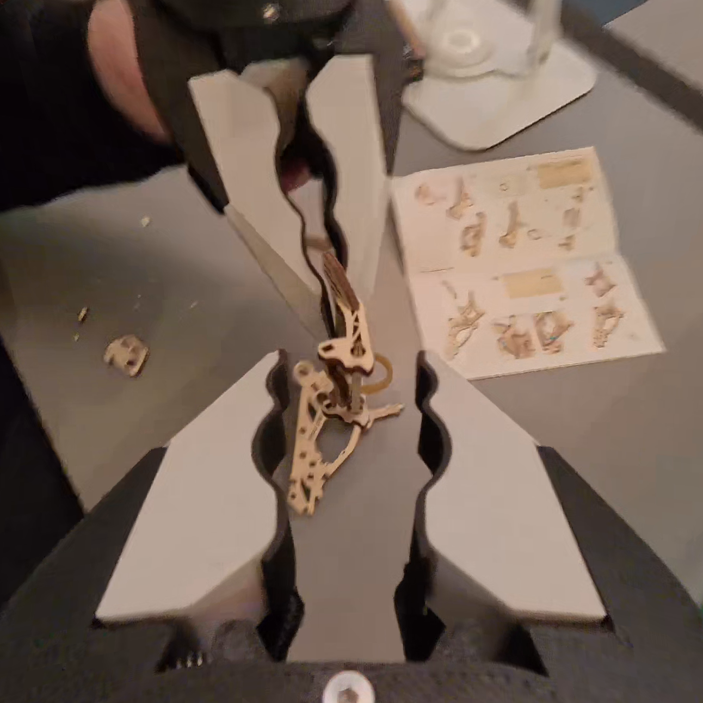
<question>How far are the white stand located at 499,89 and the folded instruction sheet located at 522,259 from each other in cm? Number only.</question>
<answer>19.1</answer>
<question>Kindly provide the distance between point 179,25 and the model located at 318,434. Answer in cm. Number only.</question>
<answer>20.3</answer>
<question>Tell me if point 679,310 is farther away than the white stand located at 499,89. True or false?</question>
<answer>false</answer>
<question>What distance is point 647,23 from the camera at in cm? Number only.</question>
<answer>47.5</answer>
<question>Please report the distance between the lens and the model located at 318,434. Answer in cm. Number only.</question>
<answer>27.6</answer>
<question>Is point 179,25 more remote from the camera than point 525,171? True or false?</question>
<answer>false</answer>
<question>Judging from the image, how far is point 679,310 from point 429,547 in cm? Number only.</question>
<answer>34.3</answer>
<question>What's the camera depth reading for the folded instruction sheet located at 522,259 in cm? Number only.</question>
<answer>34.0</answer>
